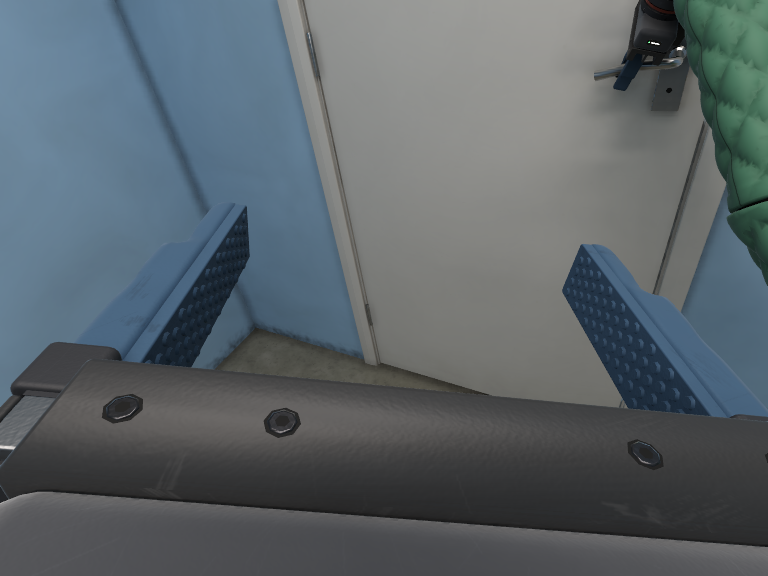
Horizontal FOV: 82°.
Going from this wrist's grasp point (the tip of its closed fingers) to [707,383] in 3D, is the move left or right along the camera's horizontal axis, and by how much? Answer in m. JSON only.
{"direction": "right", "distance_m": 0.060}

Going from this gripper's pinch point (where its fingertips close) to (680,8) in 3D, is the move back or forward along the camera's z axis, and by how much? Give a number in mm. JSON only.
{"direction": "forward", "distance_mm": 385}

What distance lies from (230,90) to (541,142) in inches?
32.46

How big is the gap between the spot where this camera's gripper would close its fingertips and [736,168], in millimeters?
520

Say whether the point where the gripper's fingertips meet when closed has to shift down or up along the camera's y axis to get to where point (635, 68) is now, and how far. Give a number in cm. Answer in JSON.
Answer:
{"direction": "up", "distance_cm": 32.8}

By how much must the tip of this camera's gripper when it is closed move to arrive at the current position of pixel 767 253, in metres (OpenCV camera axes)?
(0.394, -0.023, 0.315)

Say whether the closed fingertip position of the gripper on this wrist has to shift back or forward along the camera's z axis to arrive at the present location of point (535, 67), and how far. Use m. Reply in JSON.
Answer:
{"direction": "forward", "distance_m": 0.675}

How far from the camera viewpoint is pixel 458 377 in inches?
58.63

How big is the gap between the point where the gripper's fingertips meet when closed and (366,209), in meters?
1.098

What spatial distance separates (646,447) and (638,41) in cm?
73.6

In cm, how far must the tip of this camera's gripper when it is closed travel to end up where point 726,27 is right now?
56.5

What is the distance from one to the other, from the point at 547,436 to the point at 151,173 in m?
1.554

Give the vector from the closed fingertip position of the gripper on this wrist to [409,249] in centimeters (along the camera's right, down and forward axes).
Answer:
(6.2, -9.5, 109.3)

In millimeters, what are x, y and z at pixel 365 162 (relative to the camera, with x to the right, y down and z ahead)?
(-47, -321, 1135)

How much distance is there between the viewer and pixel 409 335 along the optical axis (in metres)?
1.475

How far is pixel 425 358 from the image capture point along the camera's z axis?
1.510 metres

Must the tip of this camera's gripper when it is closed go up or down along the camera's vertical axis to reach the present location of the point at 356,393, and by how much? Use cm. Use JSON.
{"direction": "down", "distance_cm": 2.8}

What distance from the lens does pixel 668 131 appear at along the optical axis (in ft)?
2.593

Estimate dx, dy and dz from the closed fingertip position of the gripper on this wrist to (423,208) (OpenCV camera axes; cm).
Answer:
(9.1, -19.1, 98.6)

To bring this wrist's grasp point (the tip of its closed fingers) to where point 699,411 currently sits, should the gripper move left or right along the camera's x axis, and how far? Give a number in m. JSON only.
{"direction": "right", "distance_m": 0.055}
